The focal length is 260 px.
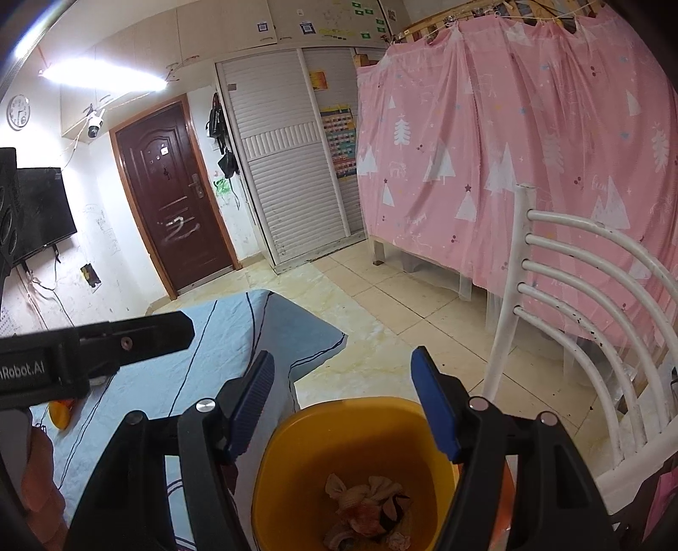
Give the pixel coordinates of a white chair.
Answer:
[593, 322]

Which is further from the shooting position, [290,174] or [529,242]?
[290,174]

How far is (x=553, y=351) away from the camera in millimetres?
872

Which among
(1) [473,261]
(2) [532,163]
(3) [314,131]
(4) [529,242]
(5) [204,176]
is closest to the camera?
(4) [529,242]

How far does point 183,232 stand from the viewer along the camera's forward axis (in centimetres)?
232.7

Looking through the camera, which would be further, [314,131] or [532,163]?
[314,131]

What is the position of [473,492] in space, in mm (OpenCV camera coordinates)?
(31, 47, 40)

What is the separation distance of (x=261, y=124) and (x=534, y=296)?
2.180m

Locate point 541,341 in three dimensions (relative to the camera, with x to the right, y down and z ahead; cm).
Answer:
(94.8, 24.8, 93.8)

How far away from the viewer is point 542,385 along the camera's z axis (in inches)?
30.94

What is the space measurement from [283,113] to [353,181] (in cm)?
93.0

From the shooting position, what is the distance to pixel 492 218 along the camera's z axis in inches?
38.34

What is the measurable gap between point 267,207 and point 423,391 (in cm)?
217.6

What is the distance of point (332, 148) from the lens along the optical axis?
212.0 centimetres

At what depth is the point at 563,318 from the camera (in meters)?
0.739

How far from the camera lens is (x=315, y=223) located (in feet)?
7.536

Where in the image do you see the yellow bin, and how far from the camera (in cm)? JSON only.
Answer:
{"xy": [297, 475], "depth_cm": 30.3}

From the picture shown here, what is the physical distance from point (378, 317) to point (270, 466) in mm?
1269

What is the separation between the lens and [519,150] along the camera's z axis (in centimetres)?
74.8
